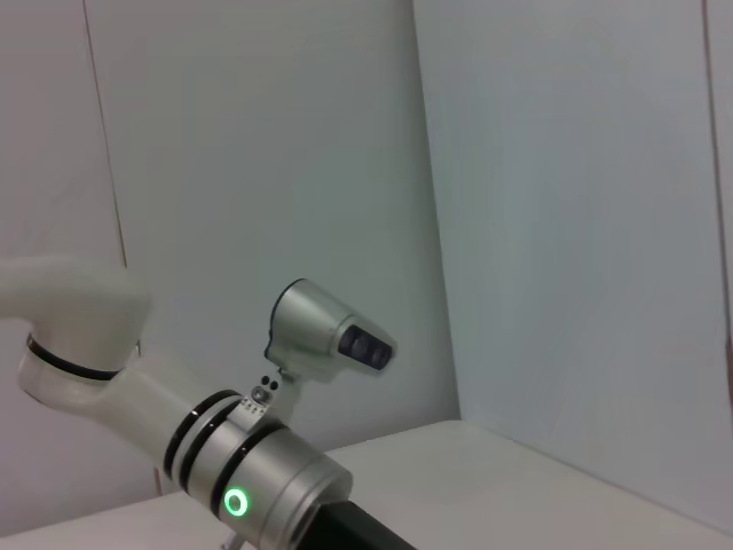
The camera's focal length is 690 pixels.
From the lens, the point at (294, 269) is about 81.4 cm away.
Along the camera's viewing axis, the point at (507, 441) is 81.9 cm out.
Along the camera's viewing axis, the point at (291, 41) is 79.1 cm out.
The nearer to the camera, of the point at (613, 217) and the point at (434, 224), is the point at (613, 217).
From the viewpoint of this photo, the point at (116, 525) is 70.4 cm away.
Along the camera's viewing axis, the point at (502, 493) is 68.5 cm out.
